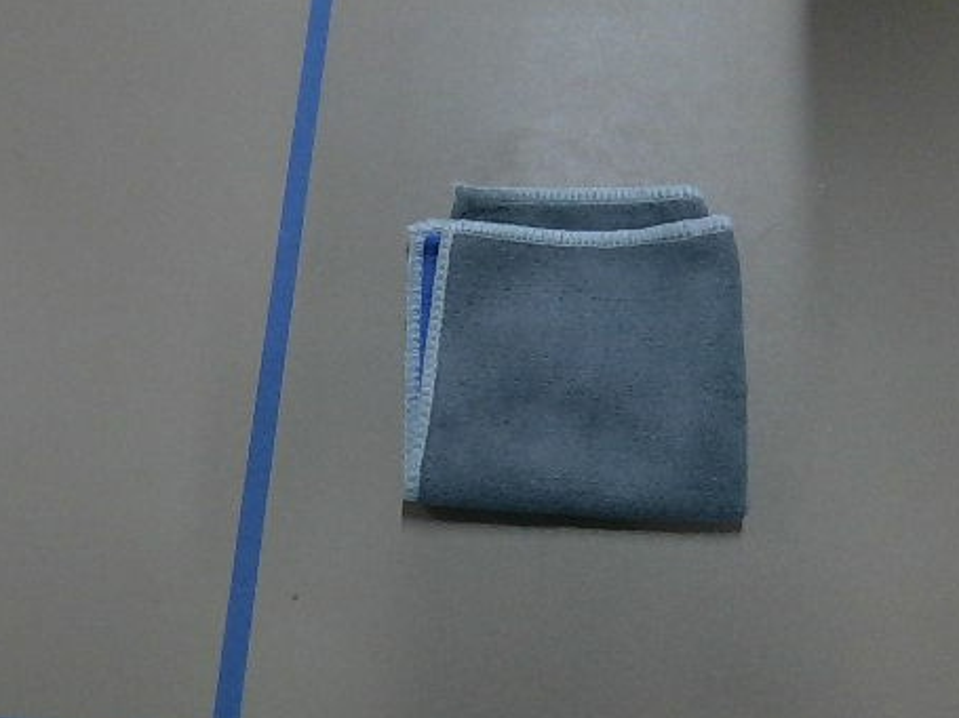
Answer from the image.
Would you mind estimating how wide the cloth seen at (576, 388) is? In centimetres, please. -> 12.6
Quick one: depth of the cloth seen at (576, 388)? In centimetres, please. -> 36.7
